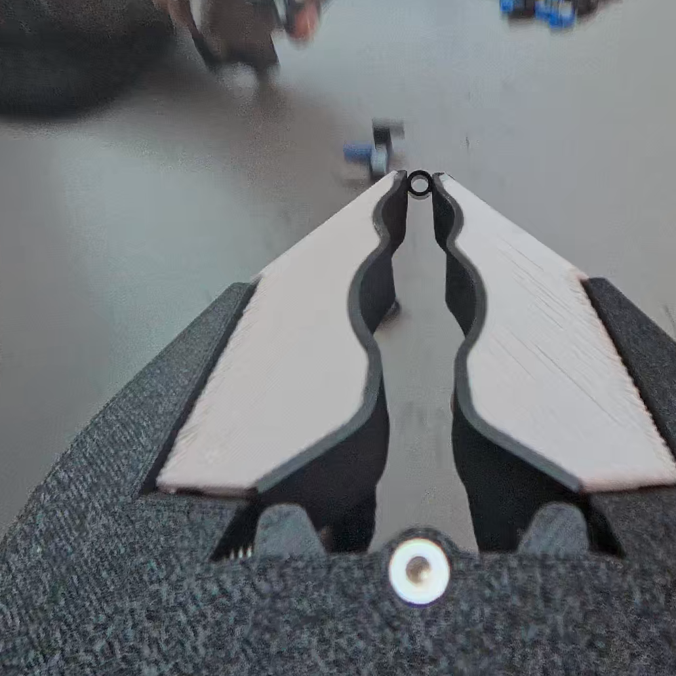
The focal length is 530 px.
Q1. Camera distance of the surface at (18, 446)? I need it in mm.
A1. It's 239 mm away.

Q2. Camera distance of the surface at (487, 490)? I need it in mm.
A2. It's 78 mm away.

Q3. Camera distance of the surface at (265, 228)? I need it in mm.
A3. It's 261 mm away.

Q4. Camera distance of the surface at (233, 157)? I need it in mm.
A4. It's 285 mm away.

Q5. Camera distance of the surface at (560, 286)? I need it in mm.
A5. It's 89 mm away.

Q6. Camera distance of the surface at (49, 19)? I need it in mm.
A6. It's 327 mm away.

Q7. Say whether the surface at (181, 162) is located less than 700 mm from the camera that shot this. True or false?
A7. True.

